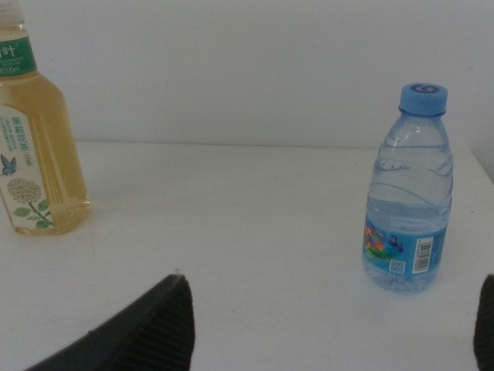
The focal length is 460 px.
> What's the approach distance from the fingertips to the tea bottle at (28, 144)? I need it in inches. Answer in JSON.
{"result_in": 11}
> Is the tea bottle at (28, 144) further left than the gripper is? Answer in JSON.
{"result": true}
